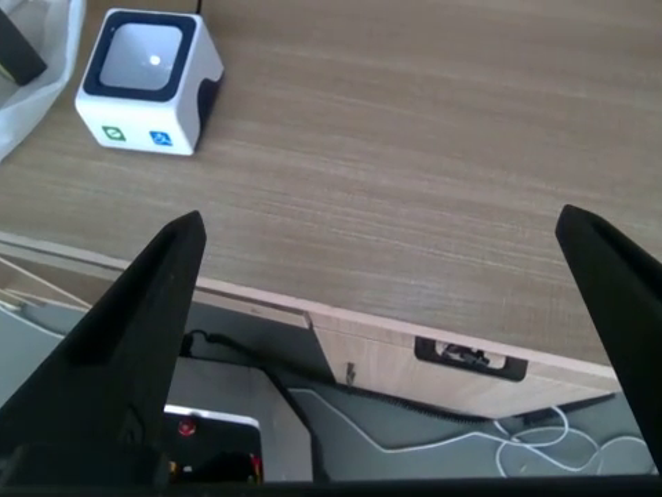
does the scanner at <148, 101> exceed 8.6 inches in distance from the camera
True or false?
True
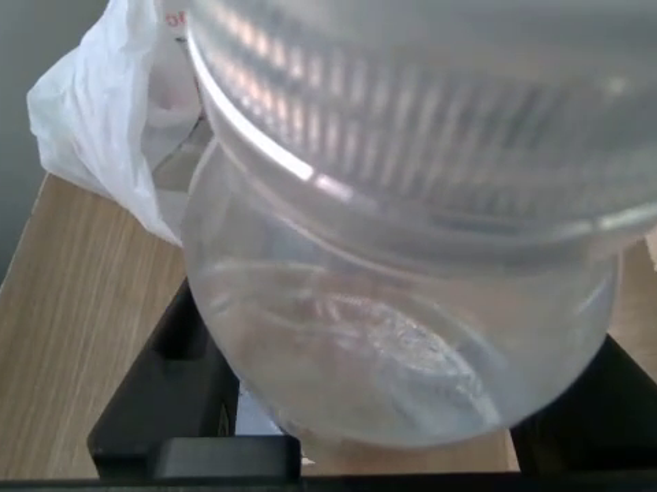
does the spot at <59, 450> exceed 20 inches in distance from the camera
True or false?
False
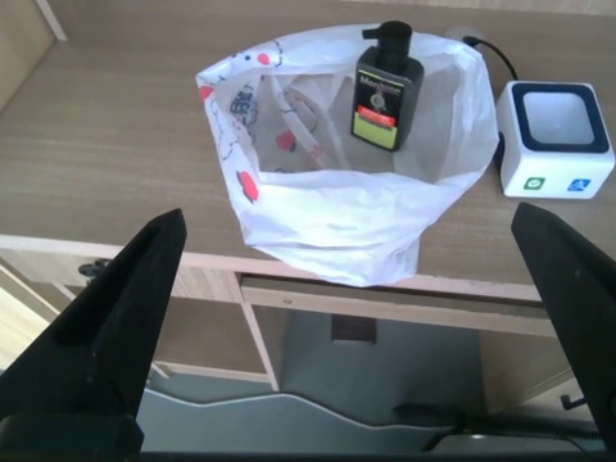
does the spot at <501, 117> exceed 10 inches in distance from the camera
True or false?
True
